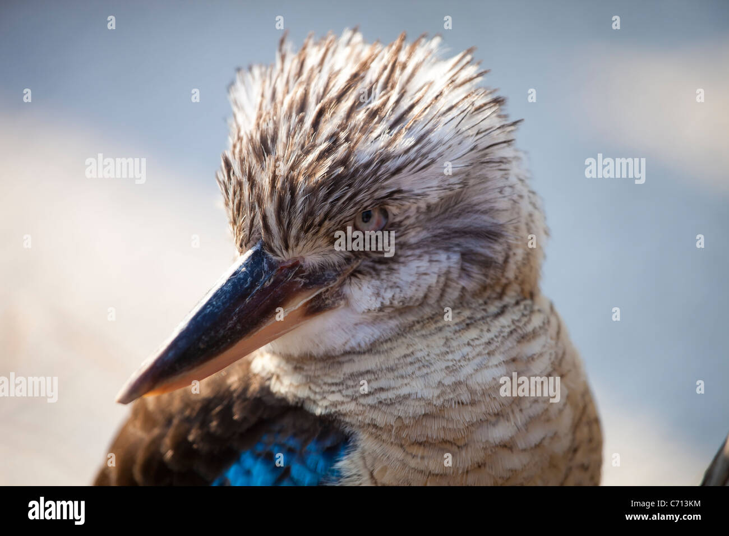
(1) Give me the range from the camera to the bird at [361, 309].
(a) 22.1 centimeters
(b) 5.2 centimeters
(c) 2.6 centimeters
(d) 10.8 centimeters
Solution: a
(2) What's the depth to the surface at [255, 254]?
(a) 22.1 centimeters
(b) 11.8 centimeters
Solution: a
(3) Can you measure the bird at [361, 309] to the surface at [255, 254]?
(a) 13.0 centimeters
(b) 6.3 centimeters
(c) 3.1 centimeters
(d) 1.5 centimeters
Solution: c
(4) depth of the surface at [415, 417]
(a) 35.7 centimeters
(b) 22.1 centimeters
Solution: b
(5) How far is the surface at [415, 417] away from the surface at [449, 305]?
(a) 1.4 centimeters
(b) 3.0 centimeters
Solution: b
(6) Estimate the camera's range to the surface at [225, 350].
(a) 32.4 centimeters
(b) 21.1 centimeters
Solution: b
